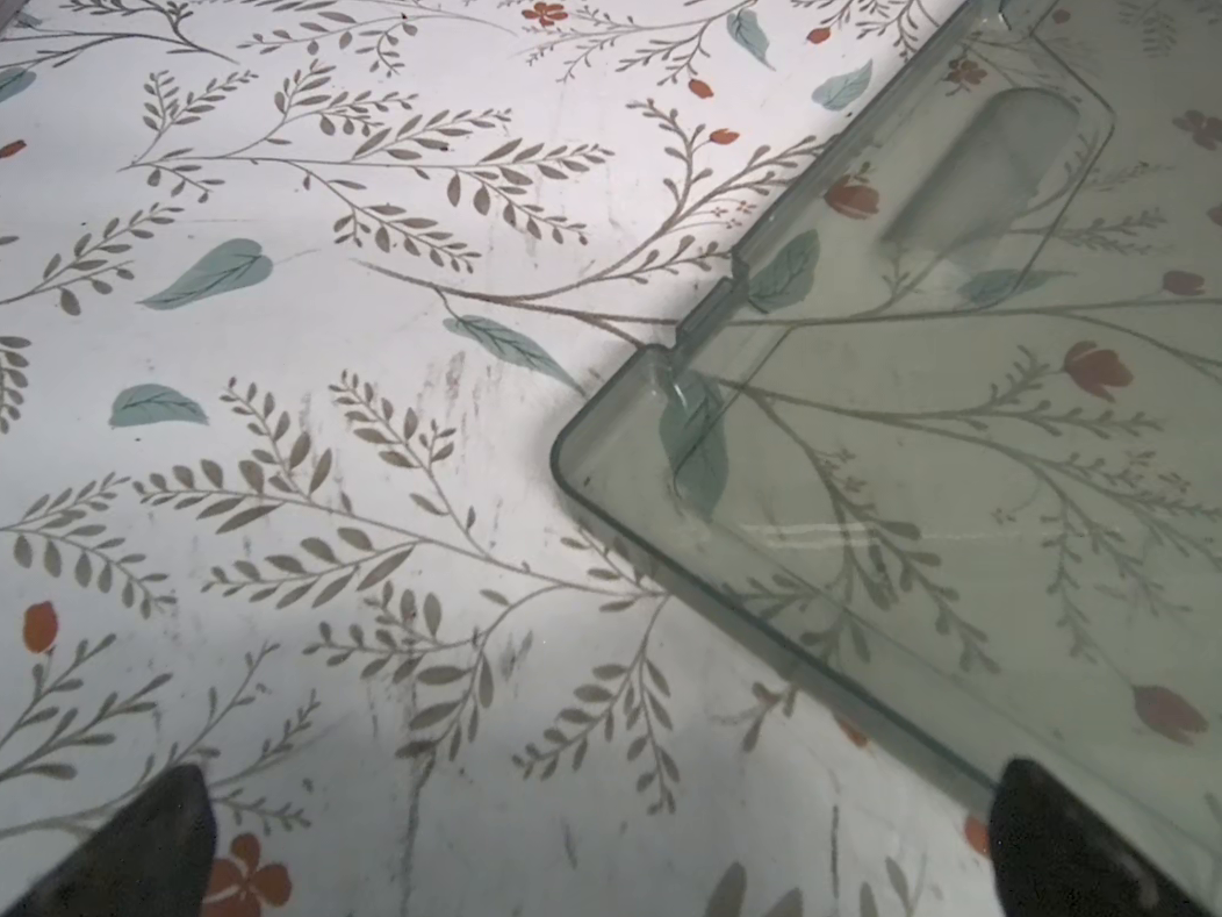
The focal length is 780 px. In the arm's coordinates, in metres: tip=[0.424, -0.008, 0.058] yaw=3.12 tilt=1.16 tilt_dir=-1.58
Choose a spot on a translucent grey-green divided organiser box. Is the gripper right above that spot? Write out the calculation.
Translucent grey-green divided organiser box: pixel (1169, 425)
Spot straight below the gripper: (599, 879)
Gap right in the picture: about 0.130 m
Gap up in the picture: about 0.081 m
Picture right, in the arm's axes = (cos(yaw), sin(yaw)) = (cos(3.12), sin(3.12)) = (-1.000, 0.022)
Picture up, in the arm's axes = (-sin(yaw), cos(yaw)) = (-0.022, -1.000)
Move = gap right * picture right + gap up * picture up = 0.130 * (-1.000, 0.022) + 0.081 * (-0.022, -1.000) = (-0.132, -0.078) m
Goal = tip + move = (0.424, -0.008) + (-0.132, -0.078) = (0.292, -0.086) m
Length of the move = sqrt((-0.132)^2 + (-0.078)^2) = 0.153 m
Lined up (within 0.02 m)? 0.153 >= 0.02, so no
